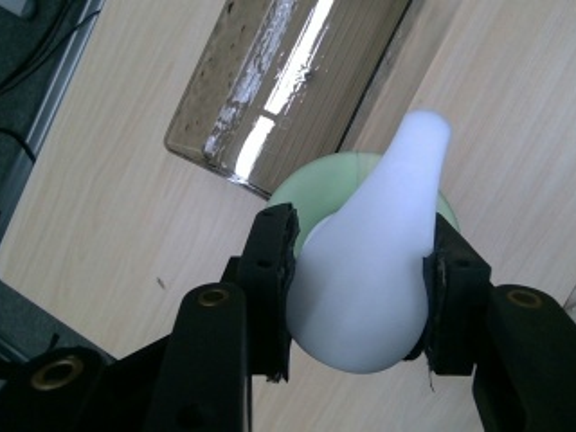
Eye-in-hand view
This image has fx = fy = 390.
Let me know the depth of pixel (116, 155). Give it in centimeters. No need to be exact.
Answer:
47 cm
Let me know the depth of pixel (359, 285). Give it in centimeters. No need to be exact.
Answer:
9 cm
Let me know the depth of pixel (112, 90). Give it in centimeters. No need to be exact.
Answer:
47 cm
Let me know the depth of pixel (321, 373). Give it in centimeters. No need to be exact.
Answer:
42 cm
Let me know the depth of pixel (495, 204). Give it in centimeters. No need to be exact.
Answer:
37 cm
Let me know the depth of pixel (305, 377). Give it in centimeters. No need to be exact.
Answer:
43 cm
